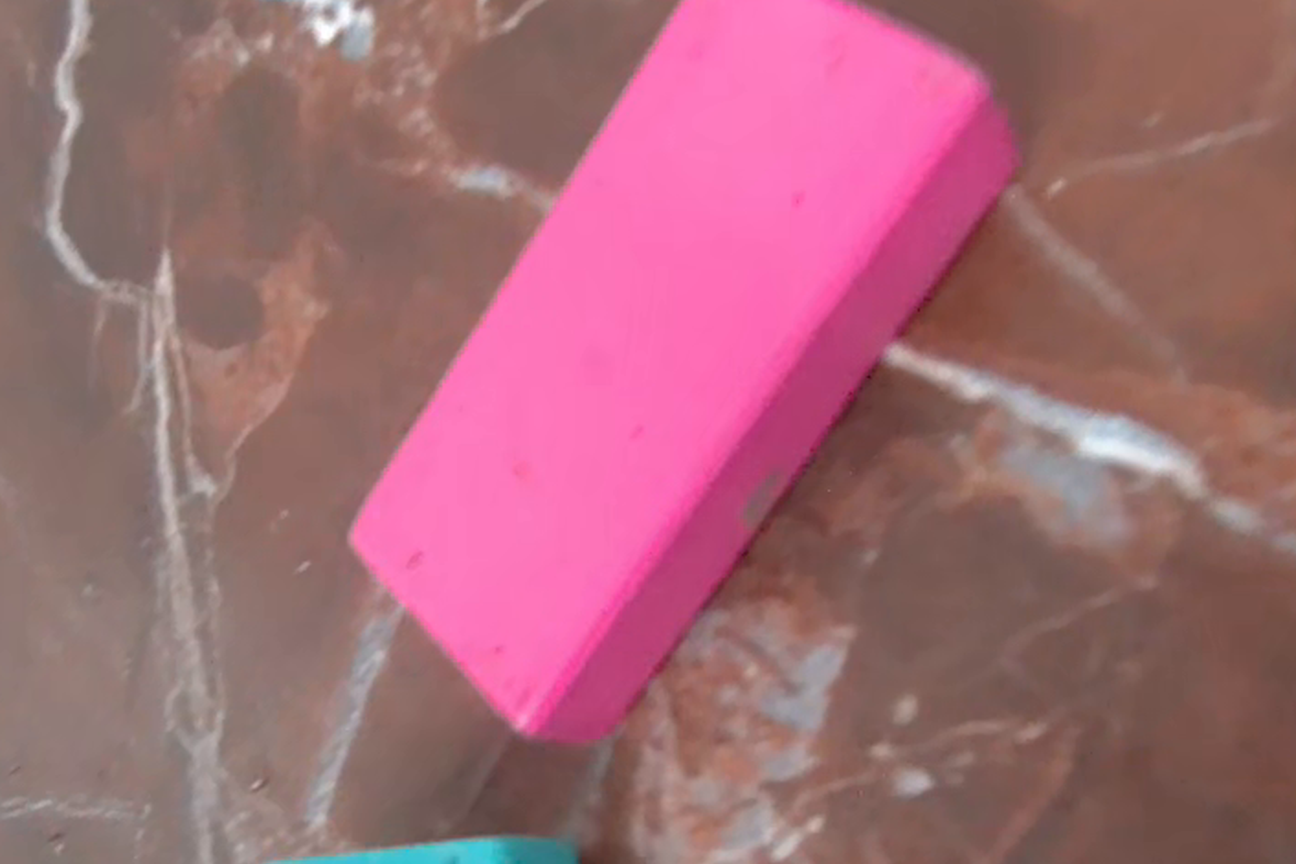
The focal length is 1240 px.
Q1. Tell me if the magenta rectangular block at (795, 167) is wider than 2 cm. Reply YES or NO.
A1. YES.

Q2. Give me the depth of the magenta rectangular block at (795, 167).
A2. 0.10 m.

